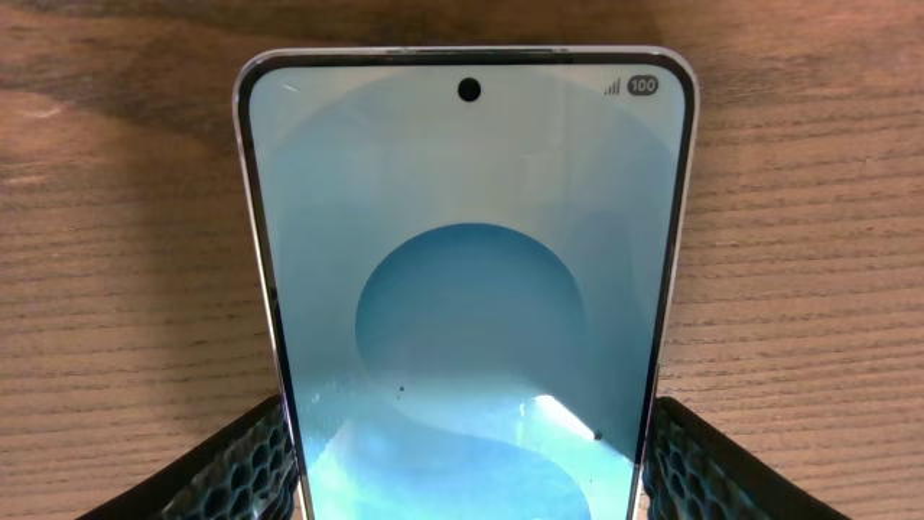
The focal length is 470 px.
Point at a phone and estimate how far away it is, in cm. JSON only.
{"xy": [467, 172], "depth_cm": 7.2}
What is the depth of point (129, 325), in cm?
8.8
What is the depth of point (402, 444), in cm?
9.0
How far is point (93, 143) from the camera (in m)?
0.077
